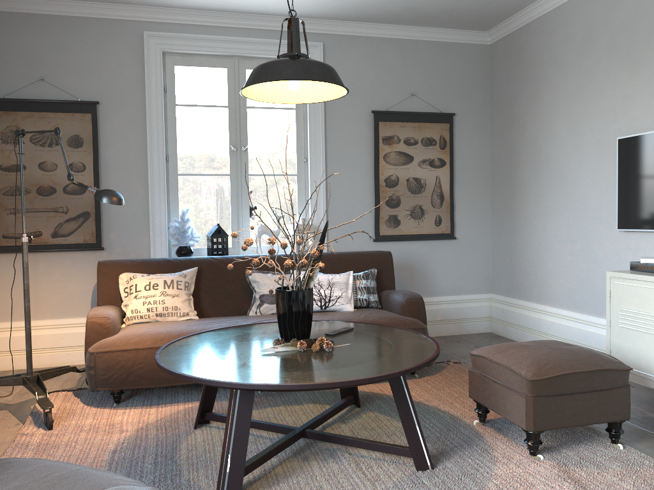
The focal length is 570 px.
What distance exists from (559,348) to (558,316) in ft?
5.84

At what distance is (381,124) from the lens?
4.90m

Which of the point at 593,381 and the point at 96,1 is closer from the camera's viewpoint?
the point at 593,381

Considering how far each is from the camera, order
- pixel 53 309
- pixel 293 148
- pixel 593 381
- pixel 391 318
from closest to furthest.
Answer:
pixel 593 381 < pixel 391 318 < pixel 53 309 < pixel 293 148

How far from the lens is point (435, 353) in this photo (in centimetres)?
244

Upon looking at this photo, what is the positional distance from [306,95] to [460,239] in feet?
9.15

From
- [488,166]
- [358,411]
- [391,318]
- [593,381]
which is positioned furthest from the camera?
[488,166]

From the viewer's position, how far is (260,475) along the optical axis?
2.36 metres

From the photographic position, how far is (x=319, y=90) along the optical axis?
2.80m

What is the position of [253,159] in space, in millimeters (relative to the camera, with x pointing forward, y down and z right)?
(4717, -685, -609)

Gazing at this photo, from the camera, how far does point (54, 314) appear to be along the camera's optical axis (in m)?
4.31

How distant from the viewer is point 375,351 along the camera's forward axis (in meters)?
2.50

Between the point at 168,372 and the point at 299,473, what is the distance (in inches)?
27.4

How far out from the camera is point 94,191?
9.98 ft

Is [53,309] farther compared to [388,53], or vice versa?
[388,53]

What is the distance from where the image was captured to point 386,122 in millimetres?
4909

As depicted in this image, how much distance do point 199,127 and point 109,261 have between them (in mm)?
1364

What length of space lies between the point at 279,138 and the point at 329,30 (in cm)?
101

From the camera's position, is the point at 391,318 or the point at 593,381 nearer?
the point at 593,381

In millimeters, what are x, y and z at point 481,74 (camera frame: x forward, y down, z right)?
(5187, -1525, 1419)

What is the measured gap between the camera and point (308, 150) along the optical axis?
4807 mm

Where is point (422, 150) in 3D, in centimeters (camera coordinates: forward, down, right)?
(501, -80, 85)

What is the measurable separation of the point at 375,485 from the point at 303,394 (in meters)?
1.22
